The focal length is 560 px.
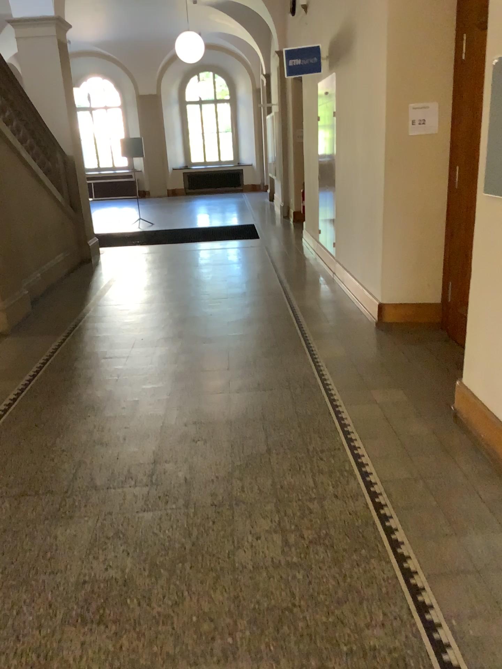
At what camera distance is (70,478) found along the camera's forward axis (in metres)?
2.79

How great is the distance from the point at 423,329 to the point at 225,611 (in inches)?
125

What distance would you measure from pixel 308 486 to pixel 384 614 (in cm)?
79

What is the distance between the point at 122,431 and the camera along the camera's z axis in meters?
3.23

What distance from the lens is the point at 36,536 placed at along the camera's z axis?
2375 mm

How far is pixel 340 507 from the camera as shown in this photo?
2455mm

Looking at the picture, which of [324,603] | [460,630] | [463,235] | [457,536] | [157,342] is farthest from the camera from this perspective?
[157,342]

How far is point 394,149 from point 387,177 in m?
0.22

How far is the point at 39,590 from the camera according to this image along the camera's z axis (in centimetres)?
208

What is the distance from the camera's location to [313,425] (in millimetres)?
3186

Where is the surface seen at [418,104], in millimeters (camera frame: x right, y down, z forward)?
(1261, -1667, 4164)

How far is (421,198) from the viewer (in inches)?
172

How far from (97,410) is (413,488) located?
198 centimetres

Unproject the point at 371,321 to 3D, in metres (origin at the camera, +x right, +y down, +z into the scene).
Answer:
(1.05, -0.05, 4.82)

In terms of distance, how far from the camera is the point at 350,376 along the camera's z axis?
150 inches

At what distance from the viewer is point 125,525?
7.91 feet

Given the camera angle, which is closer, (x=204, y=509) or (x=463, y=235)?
(x=204, y=509)

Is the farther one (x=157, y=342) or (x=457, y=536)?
(x=157, y=342)

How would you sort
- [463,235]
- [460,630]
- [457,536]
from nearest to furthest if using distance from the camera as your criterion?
[460,630] → [457,536] → [463,235]

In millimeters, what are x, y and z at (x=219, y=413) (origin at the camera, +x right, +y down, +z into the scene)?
(-185, 525, 3402)

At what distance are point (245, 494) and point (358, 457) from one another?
631 millimetres

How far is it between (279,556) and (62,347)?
3096 mm

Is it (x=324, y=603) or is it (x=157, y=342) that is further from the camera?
(x=157, y=342)
